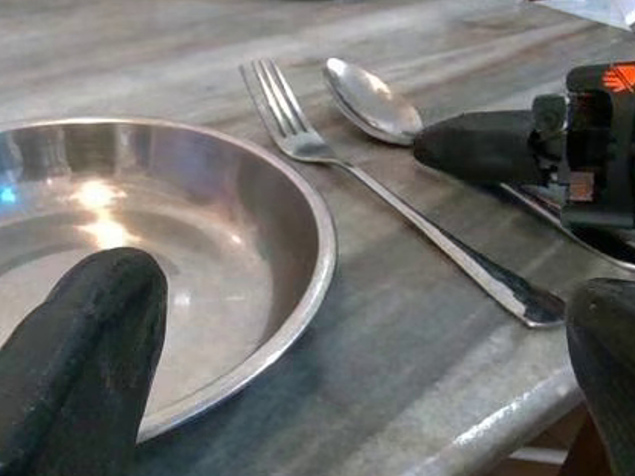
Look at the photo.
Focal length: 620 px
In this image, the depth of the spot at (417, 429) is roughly 7 in.
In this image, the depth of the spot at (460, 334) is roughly 8 in.
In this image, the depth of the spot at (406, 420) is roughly 7 in.
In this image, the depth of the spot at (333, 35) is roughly 18 in.
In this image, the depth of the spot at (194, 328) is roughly 8 in.
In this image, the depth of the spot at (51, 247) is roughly 9 in.
